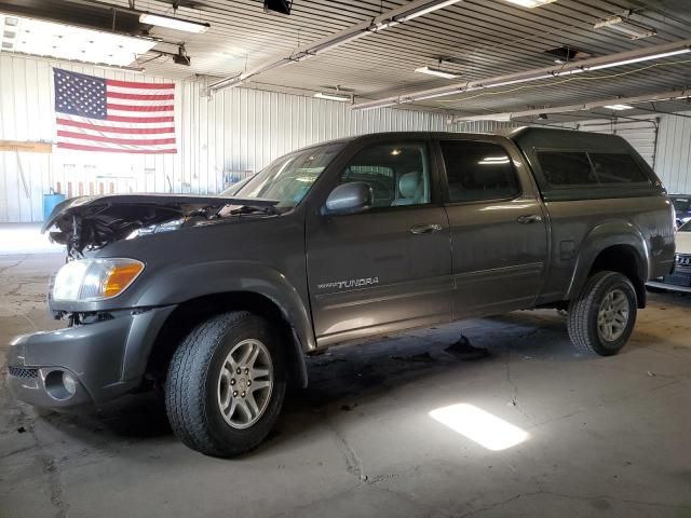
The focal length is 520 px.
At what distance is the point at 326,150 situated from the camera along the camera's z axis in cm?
366

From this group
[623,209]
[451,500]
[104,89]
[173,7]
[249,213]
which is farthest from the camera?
[104,89]

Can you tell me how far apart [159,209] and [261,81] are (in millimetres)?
13507

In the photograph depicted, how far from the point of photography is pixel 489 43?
11.3 metres

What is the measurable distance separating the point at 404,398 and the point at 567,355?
194 cm

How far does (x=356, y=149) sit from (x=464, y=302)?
4.39ft

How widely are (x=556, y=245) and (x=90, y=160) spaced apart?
13.9 metres

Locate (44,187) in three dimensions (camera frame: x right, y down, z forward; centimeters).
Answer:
(-831, -198, 1445)

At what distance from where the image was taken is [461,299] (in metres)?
3.74

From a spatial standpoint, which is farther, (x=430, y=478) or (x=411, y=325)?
(x=411, y=325)

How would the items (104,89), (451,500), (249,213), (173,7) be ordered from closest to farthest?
1. (451,500)
2. (249,213)
3. (173,7)
4. (104,89)

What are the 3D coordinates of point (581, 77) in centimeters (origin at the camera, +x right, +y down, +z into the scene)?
(622, -480, 1379)

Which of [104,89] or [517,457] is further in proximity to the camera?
[104,89]

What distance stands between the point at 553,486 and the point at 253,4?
8879 millimetres

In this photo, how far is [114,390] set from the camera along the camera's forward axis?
262 cm

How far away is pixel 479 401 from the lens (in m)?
3.69

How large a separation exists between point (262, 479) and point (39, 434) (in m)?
1.48

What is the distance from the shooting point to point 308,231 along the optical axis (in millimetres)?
3074

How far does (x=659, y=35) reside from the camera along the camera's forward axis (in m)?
10.5

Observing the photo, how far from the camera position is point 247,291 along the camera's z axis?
2.90m

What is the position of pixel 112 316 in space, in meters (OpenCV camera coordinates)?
(-1.17, 0.29, 2.63)

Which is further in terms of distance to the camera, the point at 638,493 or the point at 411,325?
the point at 411,325

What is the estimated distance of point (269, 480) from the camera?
2.66 meters
